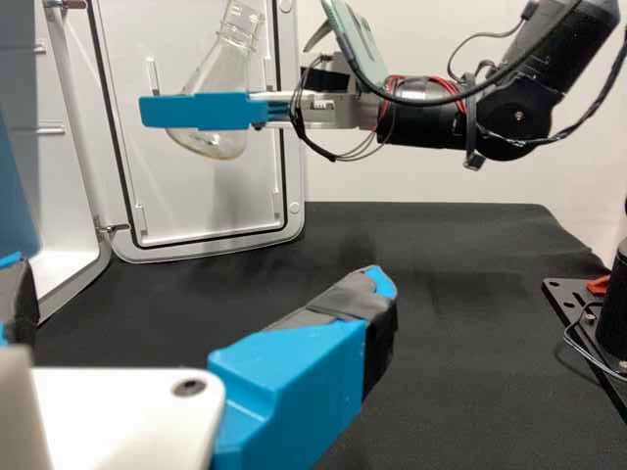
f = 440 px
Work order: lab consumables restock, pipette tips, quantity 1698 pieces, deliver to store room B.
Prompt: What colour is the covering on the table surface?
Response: The table covering is black.

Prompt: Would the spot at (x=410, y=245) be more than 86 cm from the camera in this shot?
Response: no

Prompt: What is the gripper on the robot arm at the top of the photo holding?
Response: A clear glass flask

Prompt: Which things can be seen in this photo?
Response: In view are a robot arm, a clear flask, blue gripper fingers, an open white door, a black table surface and some cables.

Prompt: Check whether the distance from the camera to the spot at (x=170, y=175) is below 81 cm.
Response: yes

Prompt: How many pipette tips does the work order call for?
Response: The work order calls for 1698 pieces.

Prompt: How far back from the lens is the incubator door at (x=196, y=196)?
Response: 59.8 cm

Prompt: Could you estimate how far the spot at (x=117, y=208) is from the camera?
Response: 56.7 cm

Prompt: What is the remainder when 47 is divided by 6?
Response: The remainder is 5.

